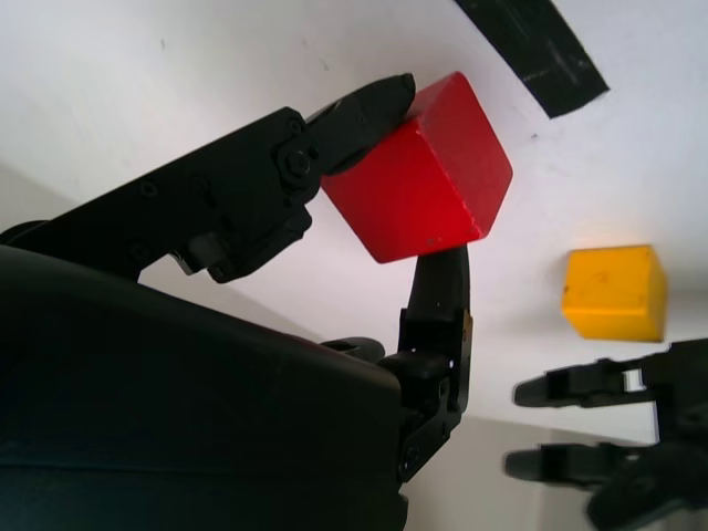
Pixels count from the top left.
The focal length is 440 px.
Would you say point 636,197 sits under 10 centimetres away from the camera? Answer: no
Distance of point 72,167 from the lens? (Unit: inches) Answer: 18 inches
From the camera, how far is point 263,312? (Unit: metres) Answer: 0.73 metres
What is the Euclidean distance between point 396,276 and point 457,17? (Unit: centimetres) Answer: 28 centimetres
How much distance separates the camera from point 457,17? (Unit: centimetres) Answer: 18 centimetres
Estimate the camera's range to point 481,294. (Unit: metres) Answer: 0.41 metres
